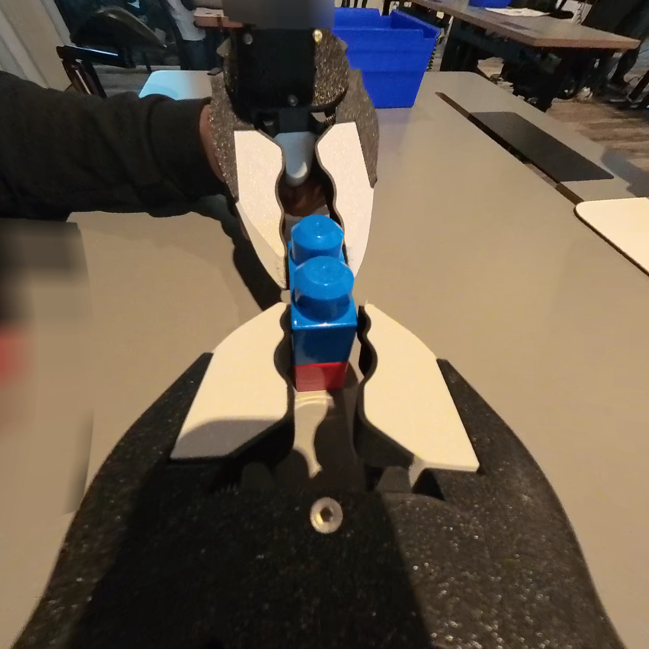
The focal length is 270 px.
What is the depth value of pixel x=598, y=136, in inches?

roughly 103.3in

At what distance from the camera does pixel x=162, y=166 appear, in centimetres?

roughly 26.0cm

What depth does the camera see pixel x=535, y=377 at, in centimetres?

roughly 19.9cm

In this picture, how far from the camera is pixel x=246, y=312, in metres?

roughly 0.222m

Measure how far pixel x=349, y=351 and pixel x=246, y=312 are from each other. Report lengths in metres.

roughly 0.111m

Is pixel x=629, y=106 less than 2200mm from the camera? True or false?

false

